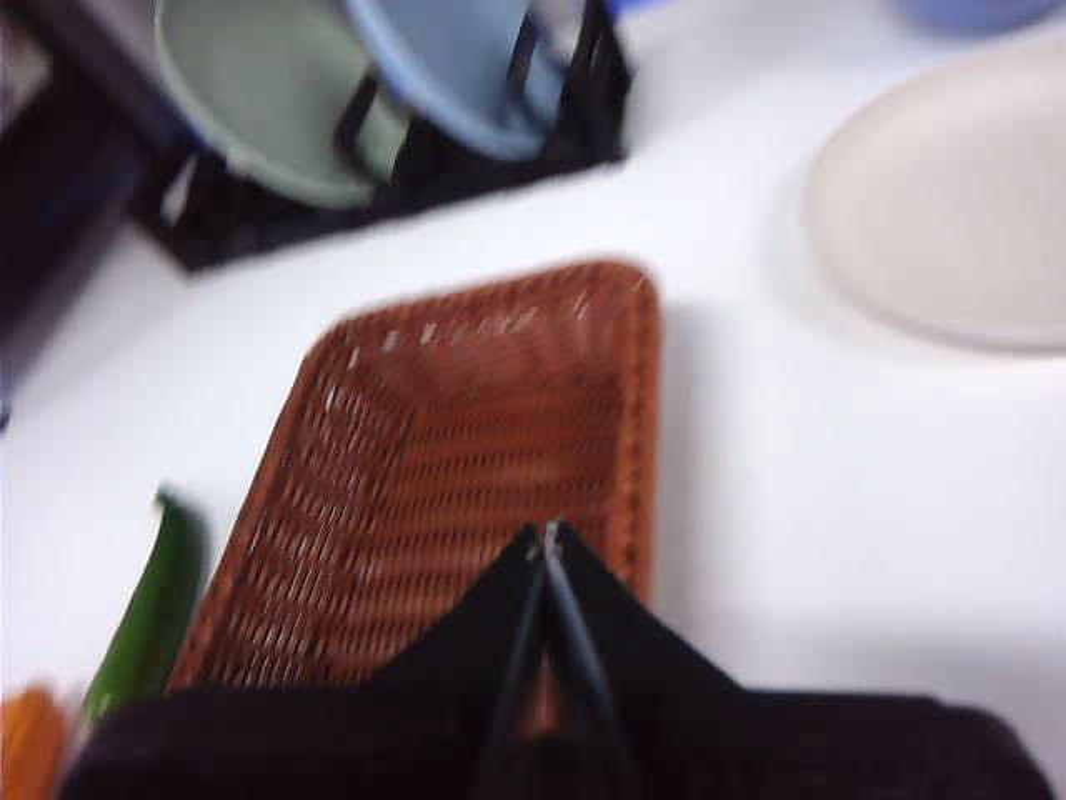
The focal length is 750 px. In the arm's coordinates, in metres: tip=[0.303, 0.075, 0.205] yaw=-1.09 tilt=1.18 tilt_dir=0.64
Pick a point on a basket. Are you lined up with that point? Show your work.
Basket: at (450, 450)
Going straight down, the gripper lands: below the image
Error right in the image ~ -0.109 m
Error up in the image ~ 0.175 m
Image right, in the arm's axes = (cos(yaw), sin(yaw)) = (cos(-1.09), sin(-1.09)) = (0.462, -0.887)
Image up, in the arm's axes = (-sin(yaw), cos(yaw)) = (0.887, 0.462)
Move = error right * image right + error up * image up = -0.109 * (0.462, -0.887) + 0.175 * (0.887, 0.462) = (0.105, 0.178) m
New position = tip + move = (0.303, 0.075) + (0.105, 0.178) = (0.408, 0.253) m
Length of the move = sqrt(0.105**2 + 0.178**2) = 0.207 m
Lined up (within 0.02 m)? 0.207 >= 0.02, so no
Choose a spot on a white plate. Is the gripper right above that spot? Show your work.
White plate: at (948, 200)
Going straight down, the gripper lands: below the image
Error right in the image ~ 0.156 m
Error up in the image ~ 0.254 m
Image right, in the arm's axes = (cos(yaw), sin(yaw)) = (cos(-1.09), sin(-1.09)) = (0.462, -0.887)
Image up, in the arm's axes = (-sin(yaw), cos(yaw)) = (0.887, 0.462)
Move = error right * image right + error up * image up = 0.156 * (0.462, -0.887) + 0.254 * (0.887, 0.462) = (0.297, -0.021) m
New position = tip + move = (0.303, 0.075) + (0.297, -0.021) = (0.600, 0.054) m
Length of the move = sqrt(0.297**2 + (-0.021)**2) = 0.298 m
Lined up (within 0.02 m)? 0.298 >= 0.02, so no
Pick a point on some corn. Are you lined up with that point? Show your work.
Corn: at (27, 744)
Going straight down, the gripper lands: below the image
Error right in the image ~ -0.312 m
Error up in the image ~ 0.051 m
Image right, in the arm's axes = (cos(yaw), sin(yaw)) = (cos(-1.09), sin(-1.09)) = (0.462, -0.887)
Image up, in the arm's axes = (-sin(yaw), cos(yaw)) = (0.887, 0.462)
Move = error right * image right + error up * image up = -0.312 * (0.462, -0.887) + 0.051 * (0.887, 0.462) = (-0.099, 0.300) m
New position = tip + move = (0.303, 0.075) + (-0.099, 0.300) = (0.204, 0.375) m
Length of the move = sqrt((-0.099)**2 + 0.300**2) = 0.316 m
Lined up (within 0.02 m)? 0.316 >= 0.02, so no
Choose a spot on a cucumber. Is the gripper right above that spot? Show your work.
Cucumber: at (145, 609)
Going straight down, the gripper lands: below the image
Error right in the image ~ -0.258 m
Error up in the image ~ 0.106 m
Image right, in the arm's axes = (cos(yaw), sin(yaw)) = (cos(-1.09), sin(-1.09)) = (0.462, -0.887)
Image up, in the arm's axes = (-sin(yaw), cos(yaw)) = (0.887, 0.462)
Move = error right * image right + error up * image up = -0.258 * (0.462, -0.887) + 0.106 * (0.887, 0.462) = (-0.025, 0.278) m
New position = tip + move = (0.303, 0.075) + (-0.025, 0.278) = (0.278, 0.353) m
Length of the move = sqrt((-0.025)**2 + 0.278**2) = 0.279 m
Lined up (within 0.02 m)? 0.279 >= 0.02, so no
